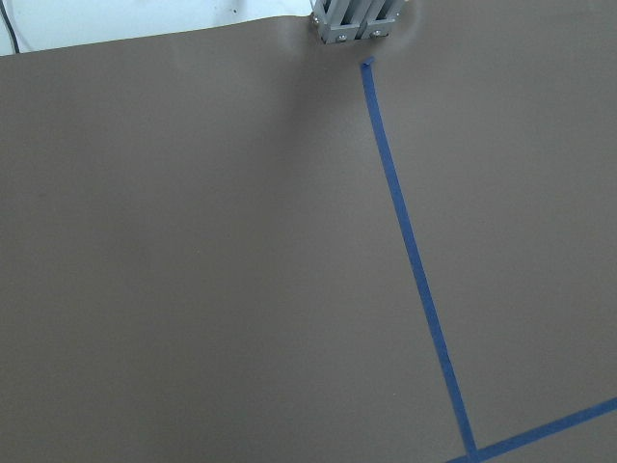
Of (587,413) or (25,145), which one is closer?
(25,145)

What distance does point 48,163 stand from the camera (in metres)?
0.341

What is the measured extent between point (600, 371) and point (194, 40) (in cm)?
45.7

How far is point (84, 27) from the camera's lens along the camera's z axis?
1.432 feet

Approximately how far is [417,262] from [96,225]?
0.851ft

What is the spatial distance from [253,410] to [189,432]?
4.8 cm

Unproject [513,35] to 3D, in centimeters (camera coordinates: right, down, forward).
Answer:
(19.9, -19.4, 43.6)

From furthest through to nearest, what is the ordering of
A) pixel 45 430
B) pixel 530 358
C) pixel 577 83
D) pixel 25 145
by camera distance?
pixel 577 83
pixel 530 358
pixel 25 145
pixel 45 430

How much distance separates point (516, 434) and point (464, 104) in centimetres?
29.2

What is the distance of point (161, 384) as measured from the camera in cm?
33.2

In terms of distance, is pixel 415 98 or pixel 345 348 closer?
pixel 345 348

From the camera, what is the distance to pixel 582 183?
425 millimetres

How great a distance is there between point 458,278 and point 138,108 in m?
0.301

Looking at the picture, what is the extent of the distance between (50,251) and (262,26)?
0.822ft

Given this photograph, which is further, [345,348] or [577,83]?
[577,83]

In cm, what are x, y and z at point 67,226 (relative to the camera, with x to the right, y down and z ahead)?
(-18.2, -0.6, 33.6)

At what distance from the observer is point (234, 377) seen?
1.122 feet

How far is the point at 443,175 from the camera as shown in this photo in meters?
0.400

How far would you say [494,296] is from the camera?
1.283 ft

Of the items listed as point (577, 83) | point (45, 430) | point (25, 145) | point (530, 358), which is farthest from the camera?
point (577, 83)

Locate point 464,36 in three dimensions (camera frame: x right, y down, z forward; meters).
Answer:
(0.147, -0.188, 0.425)

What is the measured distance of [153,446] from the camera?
0.325 m

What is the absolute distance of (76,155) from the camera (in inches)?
13.59
